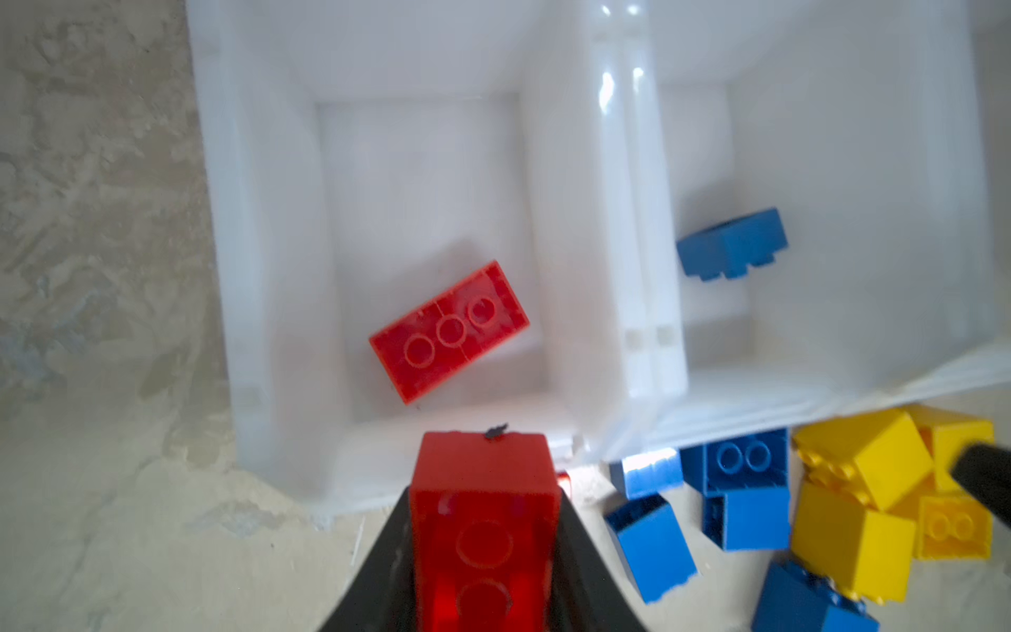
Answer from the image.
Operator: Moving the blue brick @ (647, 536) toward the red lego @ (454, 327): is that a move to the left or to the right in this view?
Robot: Left.
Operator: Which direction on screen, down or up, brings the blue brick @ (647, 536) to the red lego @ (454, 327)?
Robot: Up.
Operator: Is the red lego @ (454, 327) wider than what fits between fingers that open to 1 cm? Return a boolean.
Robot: True
